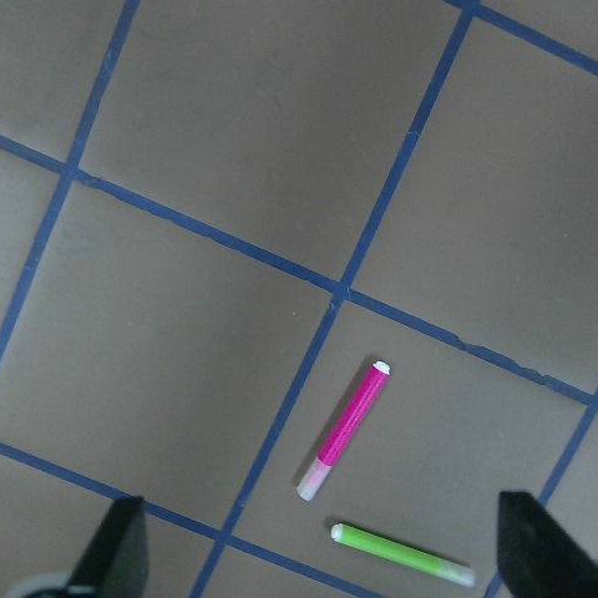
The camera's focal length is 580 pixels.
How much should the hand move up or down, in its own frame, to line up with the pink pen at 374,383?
down by 0.046 m

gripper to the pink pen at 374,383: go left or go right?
right

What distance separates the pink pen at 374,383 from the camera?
0.477 m

